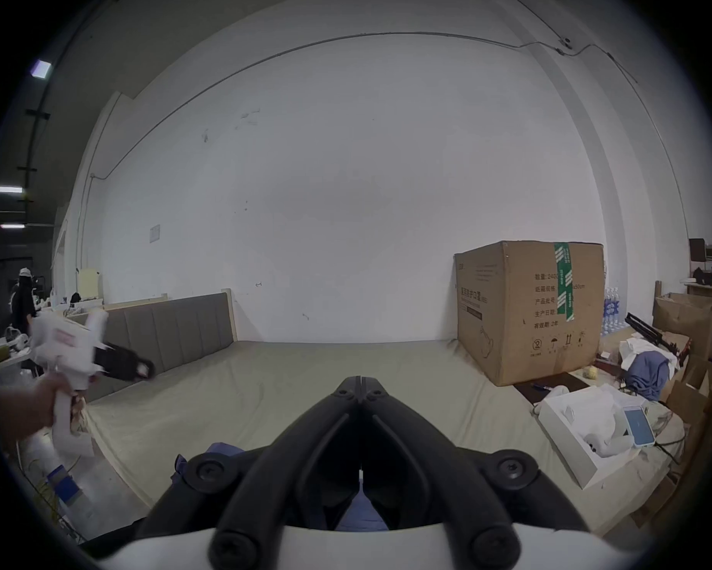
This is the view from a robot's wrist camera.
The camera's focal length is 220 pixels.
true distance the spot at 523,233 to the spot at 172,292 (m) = 2.83
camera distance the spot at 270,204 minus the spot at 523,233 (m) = 0.27
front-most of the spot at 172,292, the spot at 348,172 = spot at 348,172
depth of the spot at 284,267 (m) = 1.37
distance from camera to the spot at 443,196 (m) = 1.18
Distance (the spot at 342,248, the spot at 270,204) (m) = 0.61
